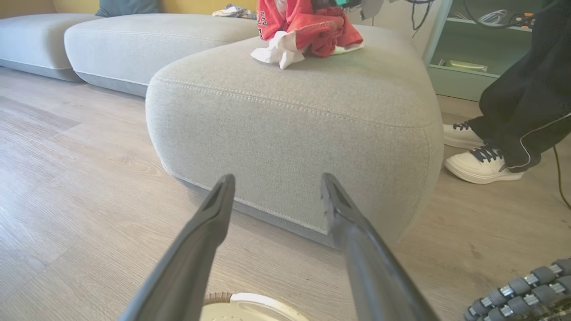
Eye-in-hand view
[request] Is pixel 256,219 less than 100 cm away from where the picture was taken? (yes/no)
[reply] yes
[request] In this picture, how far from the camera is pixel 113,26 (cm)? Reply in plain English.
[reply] The estimated depth of pixel 113,26 from the camera is 94.8 cm.
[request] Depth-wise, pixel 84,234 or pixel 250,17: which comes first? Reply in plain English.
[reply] In the depth comparison of pixel 84,234 and pixel 250,17, the closer one is pixel 84,234.
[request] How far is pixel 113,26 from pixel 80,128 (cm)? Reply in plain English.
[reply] The real-world distance between pixel 113,26 and pixel 80,128 is approximately 47.9 cm.
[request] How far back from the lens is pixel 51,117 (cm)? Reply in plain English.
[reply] The z-distance from the camera to pixel 51,117 is 95.6 cm.
